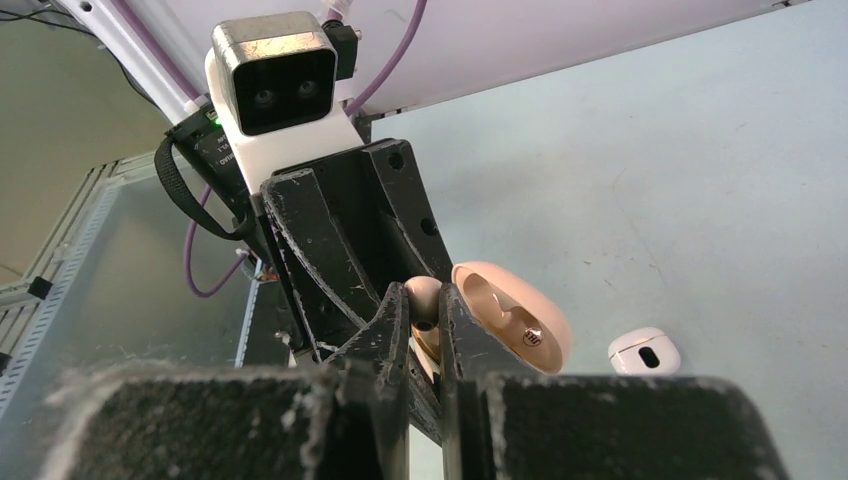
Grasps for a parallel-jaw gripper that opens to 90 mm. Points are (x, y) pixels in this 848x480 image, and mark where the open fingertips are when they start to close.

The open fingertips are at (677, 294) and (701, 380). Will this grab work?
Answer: No

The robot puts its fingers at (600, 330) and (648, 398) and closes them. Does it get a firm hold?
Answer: Yes

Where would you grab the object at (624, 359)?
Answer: [[632, 325], [648, 386]]

